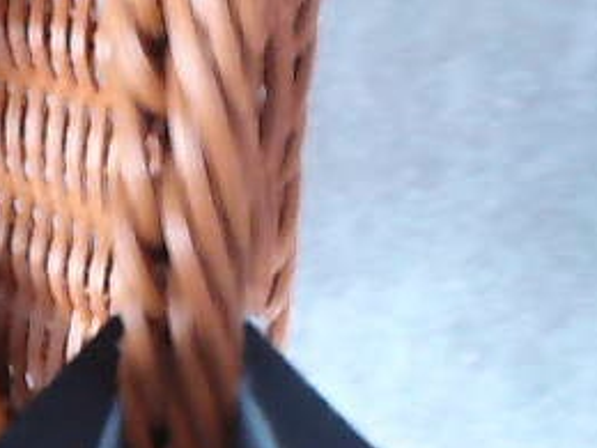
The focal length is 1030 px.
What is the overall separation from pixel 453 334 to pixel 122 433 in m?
0.224

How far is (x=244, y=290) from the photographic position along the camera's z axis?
0.114 metres

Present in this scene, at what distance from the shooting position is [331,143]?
0.328 metres

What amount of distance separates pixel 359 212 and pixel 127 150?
0.730 feet

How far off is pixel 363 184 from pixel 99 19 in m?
0.169

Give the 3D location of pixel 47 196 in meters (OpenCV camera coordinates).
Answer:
(-0.043, -0.005, 0.176)

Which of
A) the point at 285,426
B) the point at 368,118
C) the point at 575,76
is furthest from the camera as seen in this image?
the point at 368,118

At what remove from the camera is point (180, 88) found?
0.344 feet

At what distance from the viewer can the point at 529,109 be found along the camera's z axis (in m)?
0.307

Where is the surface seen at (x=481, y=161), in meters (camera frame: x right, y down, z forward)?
(0.054, -0.019, 0.313)

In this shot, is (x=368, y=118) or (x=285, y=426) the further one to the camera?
(x=368, y=118)

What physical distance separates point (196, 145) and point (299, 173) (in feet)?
0.107

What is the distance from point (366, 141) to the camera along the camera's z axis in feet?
1.063

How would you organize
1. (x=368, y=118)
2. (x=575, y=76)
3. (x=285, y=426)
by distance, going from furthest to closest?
1. (x=368, y=118)
2. (x=575, y=76)
3. (x=285, y=426)

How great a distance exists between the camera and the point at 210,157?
106 millimetres

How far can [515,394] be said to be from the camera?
1.044 feet

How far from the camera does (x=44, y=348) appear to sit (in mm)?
180

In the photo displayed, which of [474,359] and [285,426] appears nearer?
[285,426]

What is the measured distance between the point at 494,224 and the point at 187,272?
0.218m

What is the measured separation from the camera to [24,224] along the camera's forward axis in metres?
0.180

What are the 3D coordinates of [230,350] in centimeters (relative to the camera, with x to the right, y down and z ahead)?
(-0.7, 1.3, 11.1)

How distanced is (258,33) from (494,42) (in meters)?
0.214
